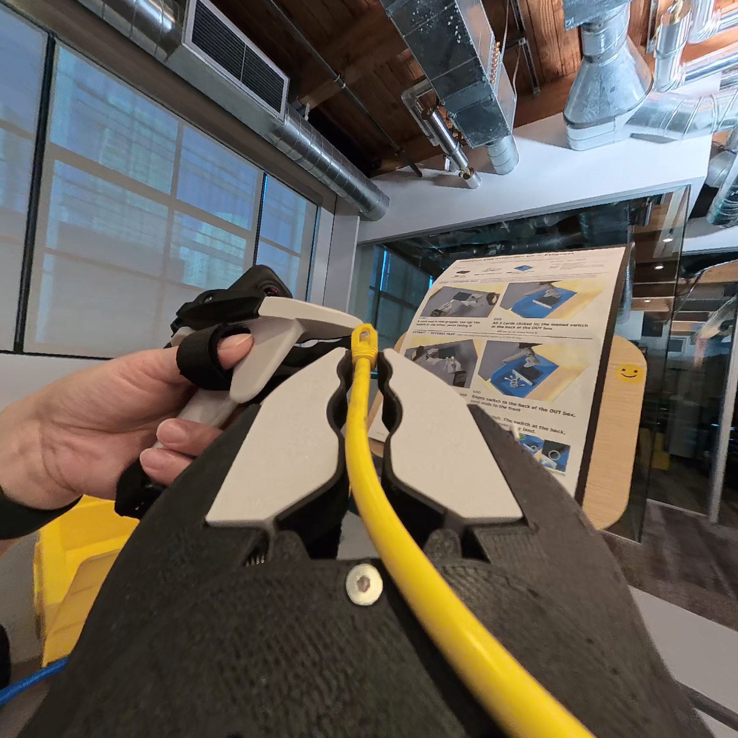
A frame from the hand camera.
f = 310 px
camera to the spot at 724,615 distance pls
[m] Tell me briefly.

1.49 m, roughly.

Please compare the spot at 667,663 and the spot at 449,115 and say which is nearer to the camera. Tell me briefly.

The spot at 667,663 sits closer.

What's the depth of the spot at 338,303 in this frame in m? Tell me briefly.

Maybe 3.70 m.

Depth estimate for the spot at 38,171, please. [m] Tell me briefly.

About 2.00 m from the camera.

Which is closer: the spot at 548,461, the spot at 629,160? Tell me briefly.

The spot at 548,461 is closer.

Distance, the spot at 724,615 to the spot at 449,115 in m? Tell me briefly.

About 3.22 m apart.

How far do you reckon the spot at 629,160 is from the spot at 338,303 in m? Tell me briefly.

About 2.77 m apart.

